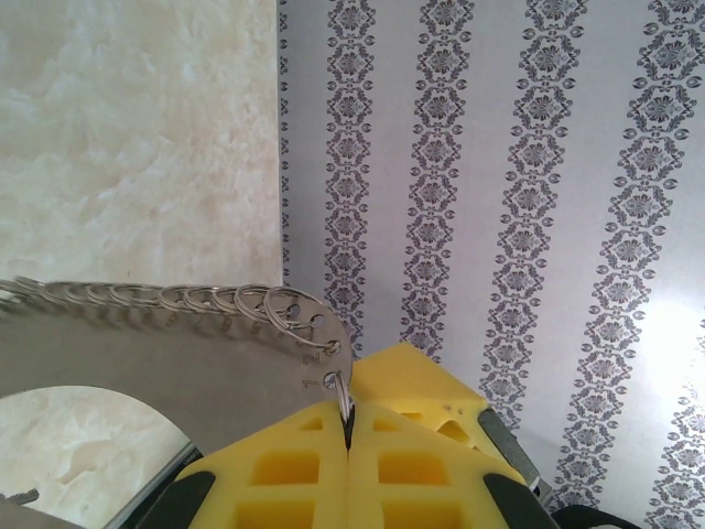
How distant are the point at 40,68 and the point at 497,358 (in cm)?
64.9

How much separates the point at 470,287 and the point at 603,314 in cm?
18.5

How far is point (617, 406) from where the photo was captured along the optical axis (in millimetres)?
638

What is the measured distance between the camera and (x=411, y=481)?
0.241 ft

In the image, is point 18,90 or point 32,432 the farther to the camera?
point 32,432

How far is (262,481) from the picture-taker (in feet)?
0.233

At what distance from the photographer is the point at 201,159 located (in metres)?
0.439

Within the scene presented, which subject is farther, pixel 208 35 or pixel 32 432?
pixel 208 35

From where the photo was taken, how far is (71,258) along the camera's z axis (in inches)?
12.18

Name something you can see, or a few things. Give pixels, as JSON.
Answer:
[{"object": "keyring", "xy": [289, 313]}]

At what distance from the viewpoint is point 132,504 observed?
396 millimetres

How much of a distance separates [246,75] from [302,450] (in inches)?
20.05

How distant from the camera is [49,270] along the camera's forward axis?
0.294 metres

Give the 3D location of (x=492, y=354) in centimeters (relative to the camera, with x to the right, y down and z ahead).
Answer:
(23.1, 13.5, 67.6)

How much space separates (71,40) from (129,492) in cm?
37.2

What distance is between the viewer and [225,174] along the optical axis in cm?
48.3

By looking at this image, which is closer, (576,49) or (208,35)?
(208,35)

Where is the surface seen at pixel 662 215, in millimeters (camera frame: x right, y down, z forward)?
(410, -68, 553)
